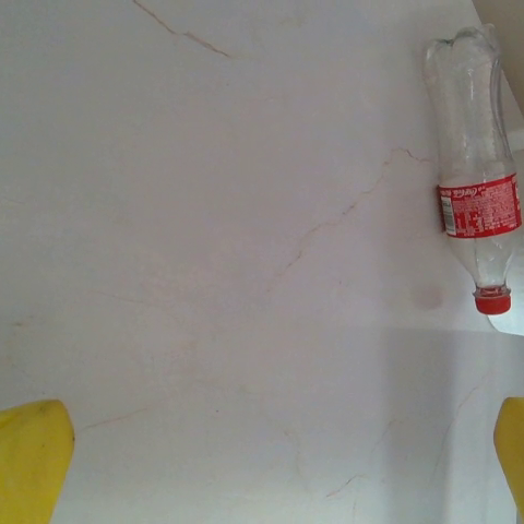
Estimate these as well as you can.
Sideways distance, fingertips to the plastic bottle near (479, 201)?
(A) 155 mm to the left
(B) 155 mm to the right
B
how far forward along the gripper's axis is the plastic bottle near (479, 201) relative to the finger tips
(A) 479 mm
(B) 251 mm
(C) 132 mm
B
